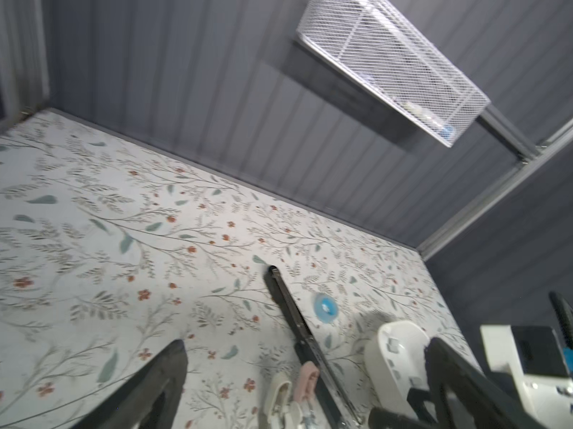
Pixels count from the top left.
the depth at pixel 555,287? A rough figure will do.
~22 in

Camera distance of pixel 64,169? A rough figure will do.
~18 in

Depth to pixel 454,294, please. A rough figure will do.
~31 in

Compute the depth of pixel 343,214 in camera coordinates. A rough figure will do.
~32 in

